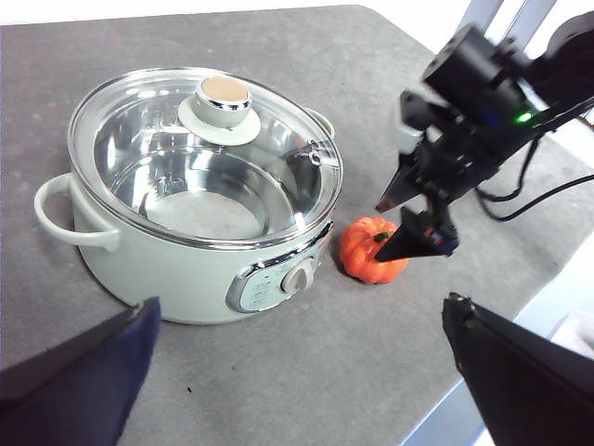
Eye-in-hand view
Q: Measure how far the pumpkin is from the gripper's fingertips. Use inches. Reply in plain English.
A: I estimate 13.9 inches.
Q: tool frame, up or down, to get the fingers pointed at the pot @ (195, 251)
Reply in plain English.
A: The gripper should go down.
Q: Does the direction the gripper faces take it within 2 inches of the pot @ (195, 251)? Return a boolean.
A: false
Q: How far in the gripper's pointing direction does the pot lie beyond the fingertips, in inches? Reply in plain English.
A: Close to 7.0 inches.
